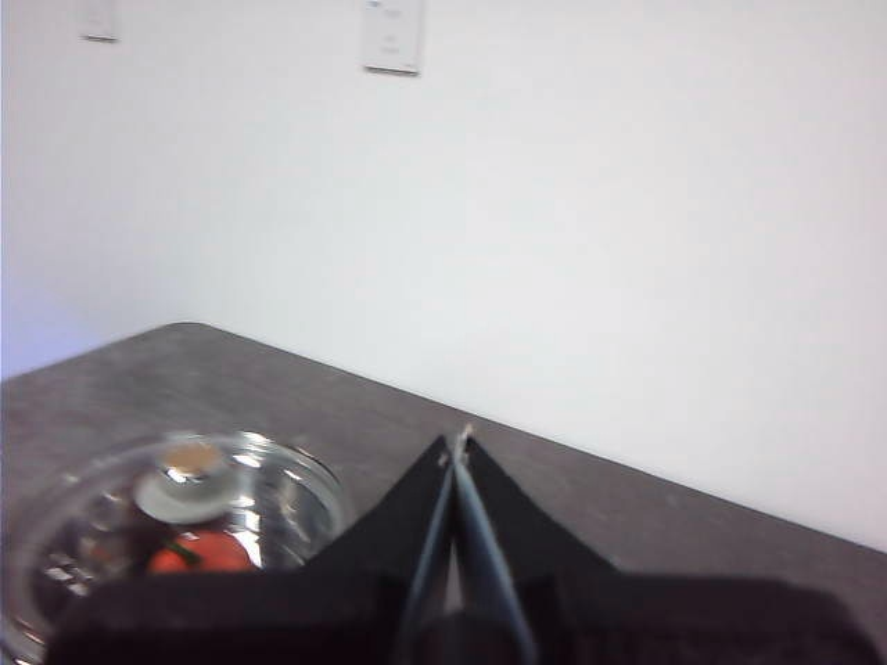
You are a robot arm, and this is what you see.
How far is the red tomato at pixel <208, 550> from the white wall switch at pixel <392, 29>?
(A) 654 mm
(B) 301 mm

(A) 654 mm

